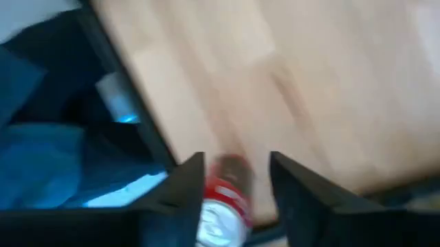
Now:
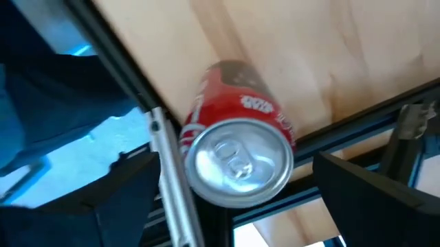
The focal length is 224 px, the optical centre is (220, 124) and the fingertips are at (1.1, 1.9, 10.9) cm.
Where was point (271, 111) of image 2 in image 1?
[238, 199]
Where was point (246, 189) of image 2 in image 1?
[221, 244]
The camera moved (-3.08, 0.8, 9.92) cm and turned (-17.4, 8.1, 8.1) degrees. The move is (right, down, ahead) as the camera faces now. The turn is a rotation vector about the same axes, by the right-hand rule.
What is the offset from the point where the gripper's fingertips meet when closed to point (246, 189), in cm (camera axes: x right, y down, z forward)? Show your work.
Same point in image 1: (221, 244)
Lens distortion: small
With the camera's turn undone = (221, 244) rotated by (17.4, -8.1, -8.1) degrees = (201, 168)
Shift in x = 201 - 246 = -45 px
Pixels from centre = 201 - 220 = -19 px
Depth = (focal length * move right - pixels from centre * move ahead) / shift = (224 * (-3.08) - (-19) * 9.92) / (-45) = (-689.92 - (-188.48)) / (-45) = -501.44 / (-45) = 11.1 cm
Right of the camera = (x - centre x) * depth / focal length = (246 - 220) * 11.1 / 224 = 1.3 cm
Down from the camera = (y - centre y) * depth / focal length = (189 - 124) * 11.1 / 224 = 3.2 cm
From the fingertips = (right, down, depth) - fingertips = (1.3, 3.2, 11.1) - (1.1, 1.9, 10.9) = (0.2, 1.3, 0.2) cm
Would closing now pinch that exact spot? maybe
